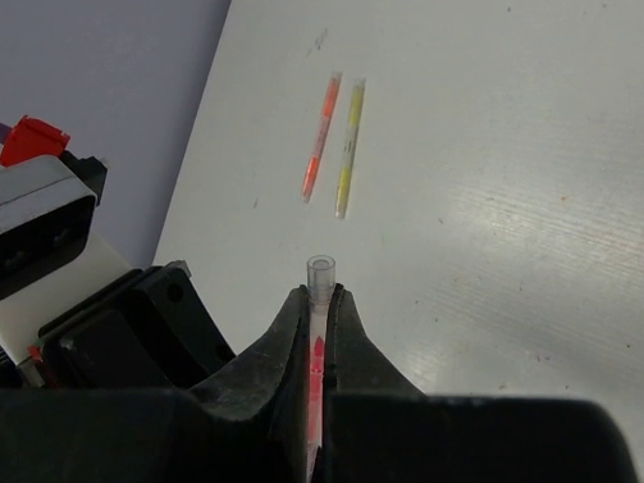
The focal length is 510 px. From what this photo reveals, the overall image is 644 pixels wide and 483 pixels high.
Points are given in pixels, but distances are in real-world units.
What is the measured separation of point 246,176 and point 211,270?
5.45 inches

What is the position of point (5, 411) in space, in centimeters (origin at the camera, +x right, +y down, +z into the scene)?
(-2.1, 1.1, 3.4)

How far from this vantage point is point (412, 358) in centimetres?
44.6

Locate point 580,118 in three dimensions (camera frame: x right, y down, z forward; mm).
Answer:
(197, -94, 373)

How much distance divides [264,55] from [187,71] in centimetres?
17.4

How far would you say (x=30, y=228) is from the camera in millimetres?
166

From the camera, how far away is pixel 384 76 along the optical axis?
525mm

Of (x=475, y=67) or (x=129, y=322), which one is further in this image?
(x=475, y=67)

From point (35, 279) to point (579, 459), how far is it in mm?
203

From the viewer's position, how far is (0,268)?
17.0 cm

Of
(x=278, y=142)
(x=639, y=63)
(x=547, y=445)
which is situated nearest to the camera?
(x=547, y=445)

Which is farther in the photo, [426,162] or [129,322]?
[426,162]

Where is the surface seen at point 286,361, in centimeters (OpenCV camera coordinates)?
(-0.6, 2.1, 9.0)

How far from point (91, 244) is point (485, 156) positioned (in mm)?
328

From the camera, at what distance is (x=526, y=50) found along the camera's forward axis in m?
0.414

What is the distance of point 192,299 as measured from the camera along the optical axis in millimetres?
217

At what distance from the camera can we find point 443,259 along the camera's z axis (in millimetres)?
440

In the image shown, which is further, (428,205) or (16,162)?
(428,205)

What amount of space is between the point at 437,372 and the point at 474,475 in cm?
41.7

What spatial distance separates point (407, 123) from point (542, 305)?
0.220m

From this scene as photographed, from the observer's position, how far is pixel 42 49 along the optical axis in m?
0.672

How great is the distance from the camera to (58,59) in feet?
2.253

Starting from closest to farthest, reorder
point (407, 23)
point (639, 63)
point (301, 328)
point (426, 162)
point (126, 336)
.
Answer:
1. point (301, 328)
2. point (126, 336)
3. point (639, 63)
4. point (426, 162)
5. point (407, 23)
